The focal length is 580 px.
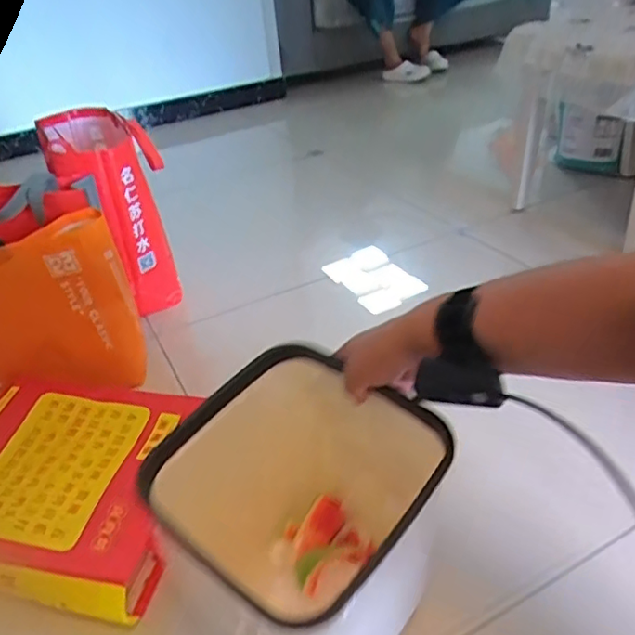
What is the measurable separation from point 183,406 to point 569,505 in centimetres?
56.1

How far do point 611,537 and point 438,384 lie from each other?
41.8 centimetres

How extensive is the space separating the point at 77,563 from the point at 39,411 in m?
0.298

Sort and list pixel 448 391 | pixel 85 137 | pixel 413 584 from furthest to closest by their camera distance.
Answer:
1. pixel 85 137
2. pixel 413 584
3. pixel 448 391

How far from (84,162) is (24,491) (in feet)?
2.058

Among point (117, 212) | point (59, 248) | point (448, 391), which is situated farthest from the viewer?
point (117, 212)

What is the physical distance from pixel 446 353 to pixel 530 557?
39.4 cm

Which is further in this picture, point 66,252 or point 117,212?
point 117,212

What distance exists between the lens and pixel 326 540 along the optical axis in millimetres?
718

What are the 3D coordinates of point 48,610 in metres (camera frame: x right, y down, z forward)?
(-0.334, 0.364, 0.720)

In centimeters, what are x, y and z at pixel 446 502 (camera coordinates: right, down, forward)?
(15.9, 22.8, 71.5)

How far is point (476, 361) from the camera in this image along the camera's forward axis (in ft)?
1.520

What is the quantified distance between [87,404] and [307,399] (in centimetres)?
42.4

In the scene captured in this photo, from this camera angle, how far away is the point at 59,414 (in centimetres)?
90.3

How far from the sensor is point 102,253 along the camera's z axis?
97.5 centimetres

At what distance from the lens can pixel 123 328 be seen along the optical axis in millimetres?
1057

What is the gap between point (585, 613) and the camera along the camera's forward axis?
68.7cm

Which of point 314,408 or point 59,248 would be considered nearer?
point 314,408

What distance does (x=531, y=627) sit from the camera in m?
0.678

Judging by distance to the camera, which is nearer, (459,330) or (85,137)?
(459,330)

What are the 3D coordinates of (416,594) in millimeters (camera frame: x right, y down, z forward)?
(115, 322, 674)

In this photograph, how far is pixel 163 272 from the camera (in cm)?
135.7

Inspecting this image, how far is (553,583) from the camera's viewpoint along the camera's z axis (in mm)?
700
